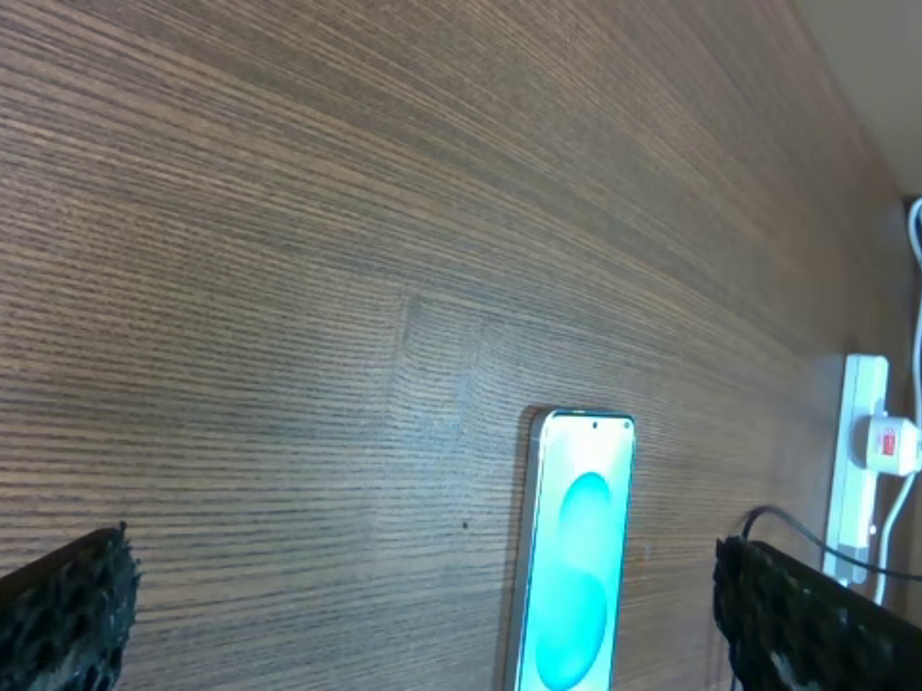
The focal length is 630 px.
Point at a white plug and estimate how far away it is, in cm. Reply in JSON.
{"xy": [894, 457], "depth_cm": 51.8}
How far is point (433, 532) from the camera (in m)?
0.217
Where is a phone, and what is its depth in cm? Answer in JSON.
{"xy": [582, 440], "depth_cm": 26.4}
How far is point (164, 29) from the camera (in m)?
0.150
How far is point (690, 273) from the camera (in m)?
0.347
